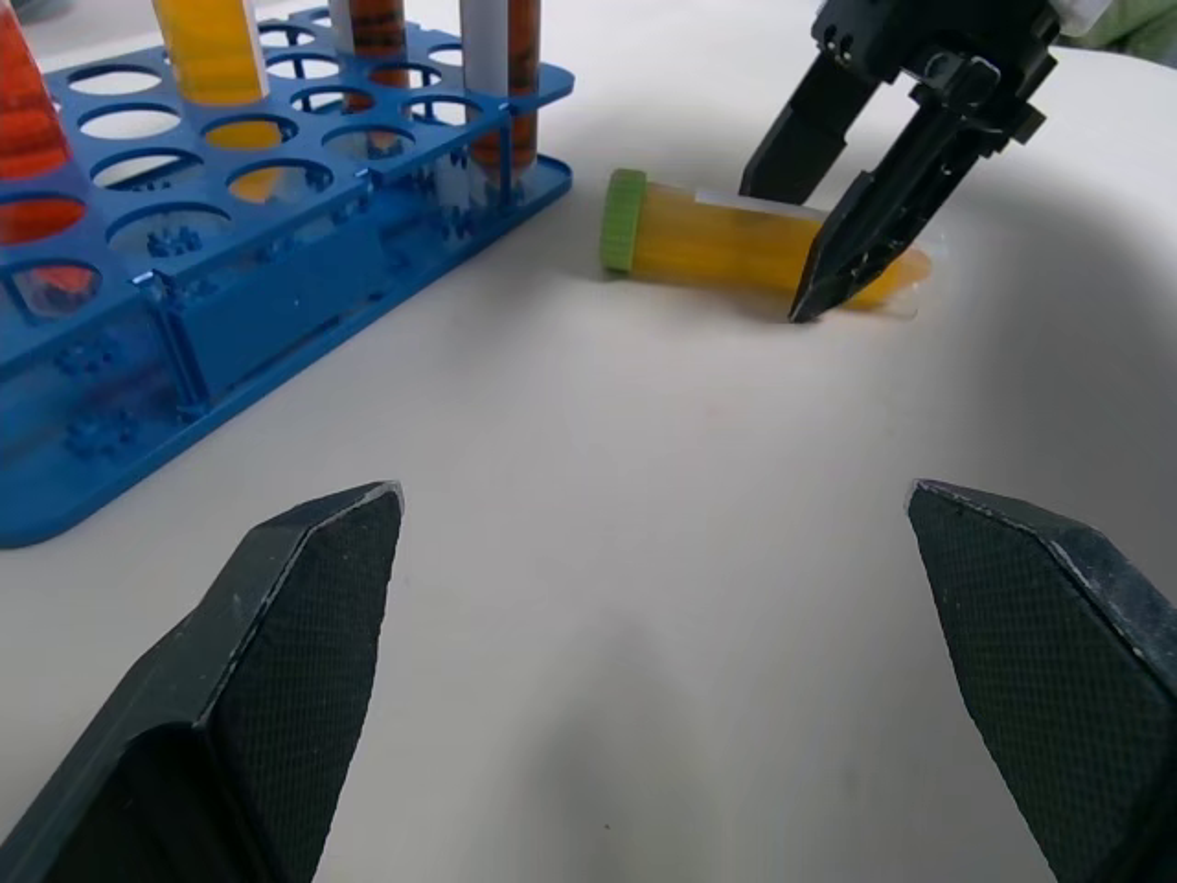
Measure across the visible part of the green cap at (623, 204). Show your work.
True size ≈ 3.5 cm
Edge pixels: (612, 269), (630, 169)
Size in pixels = √((630 − 612)² + (269 − 169)²) = 102 px
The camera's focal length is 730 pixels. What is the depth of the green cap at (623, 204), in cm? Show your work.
Distance = focal length × true size ÷ size in pixels = 730 × 3.5 ÷ 102 = 25.0 cm
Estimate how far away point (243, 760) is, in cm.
6.0
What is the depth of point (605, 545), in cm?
16.8
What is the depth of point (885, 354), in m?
0.230
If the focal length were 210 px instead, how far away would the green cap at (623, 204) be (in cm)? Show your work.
Distance = focal length × true size ÷ size in pixels = 210 × 3.5 ÷ 102 = 7.2 cm
